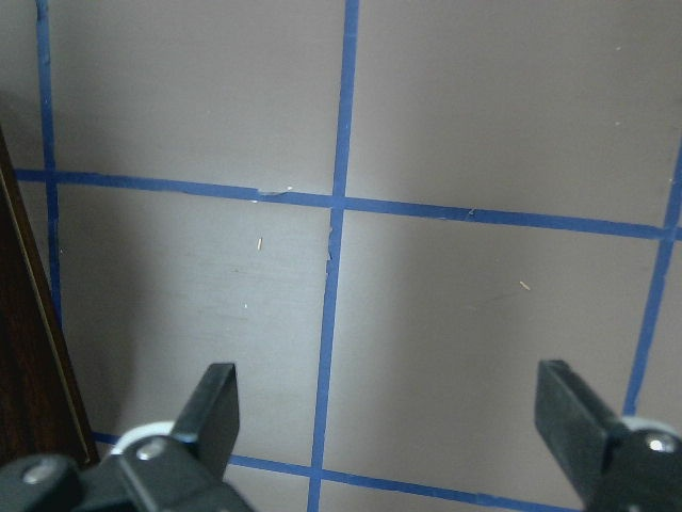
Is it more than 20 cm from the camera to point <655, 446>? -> Nope.
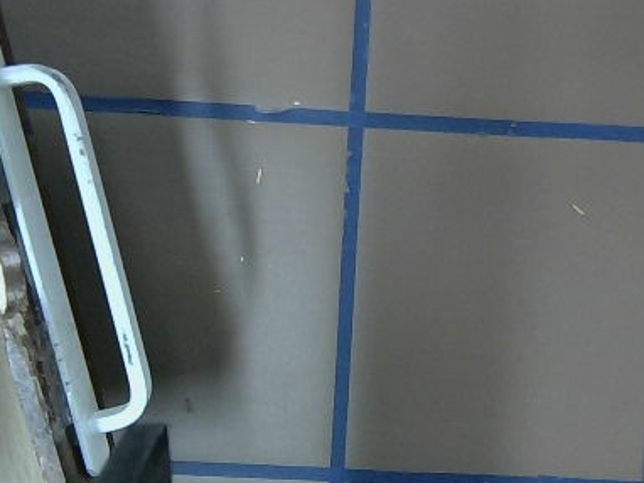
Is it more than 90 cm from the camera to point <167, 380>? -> Nope.
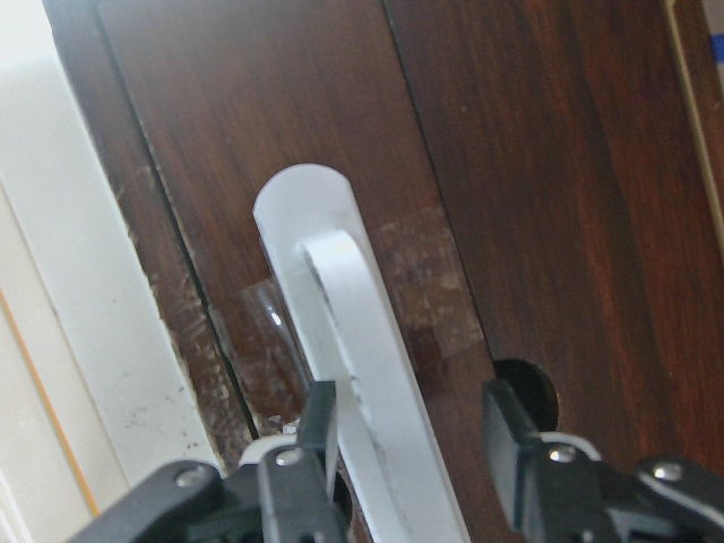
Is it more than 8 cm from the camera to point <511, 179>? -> Yep.
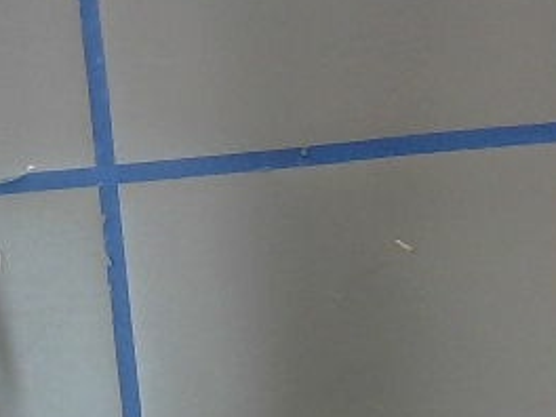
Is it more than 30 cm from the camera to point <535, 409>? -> Yep.
